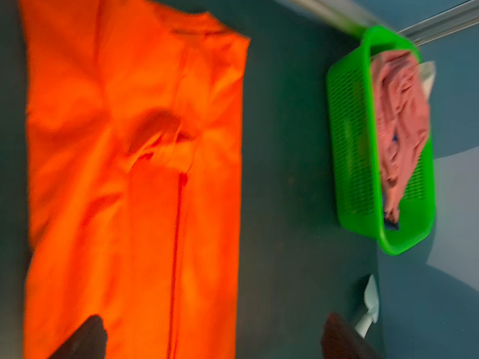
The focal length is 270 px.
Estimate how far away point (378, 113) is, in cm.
46.2
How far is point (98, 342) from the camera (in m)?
0.085
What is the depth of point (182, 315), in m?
0.325
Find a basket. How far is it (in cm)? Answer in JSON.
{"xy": [350, 97], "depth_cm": 48.6}
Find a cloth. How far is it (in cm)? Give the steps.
Location: (135, 68)
Edges: (28, 165), (240, 165)
Apparent size = 240 - 28 = 212 px
Real size ≈ 25.2 cm
Distance = focal length · real size / apparent size = 270 · 25.2 / 212 = 32.1 cm
